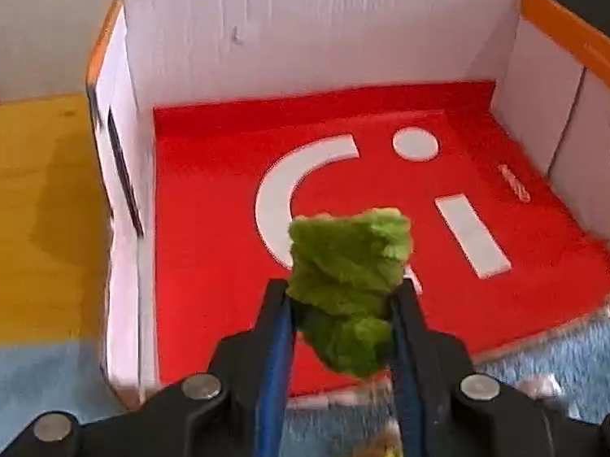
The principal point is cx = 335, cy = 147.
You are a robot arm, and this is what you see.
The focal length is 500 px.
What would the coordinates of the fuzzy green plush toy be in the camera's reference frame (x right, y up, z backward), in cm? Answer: (0.2, -2.6, -10.6)
